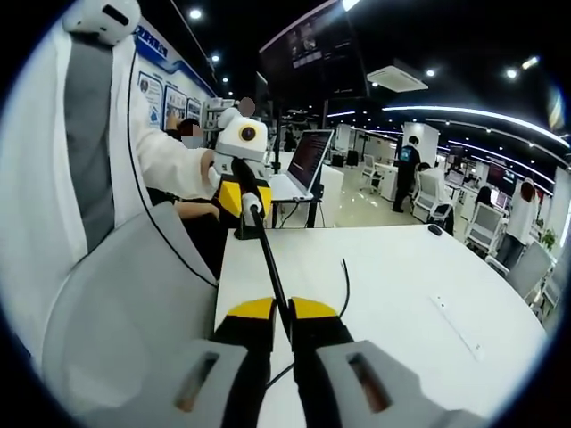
<question>Guess how far the gland at pixel [252, 208] is from the lens.</question>
<answer>The gland at pixel [252, 208] sits about 7.8 inches away.</answer>
<question>What distance separates point [307, 237] from the camera?</question>
<answer>Close to 27.2 inches.</answer>
<question>Compute the depth of point [359, 266] in camera coordinates.</question>
<answer>21.5 inches, roughly.</answer>
<question>Along the camera's viewing axis, how much farther is point [186, 191] than point [267, 325]?</question>
<answer>10.4 inches.</answer>
<question>Who's farther from the camera here, point [220, 295] or point [307, 304]?</question>
<answer>Point [220, 295] lies farther out.</answer>
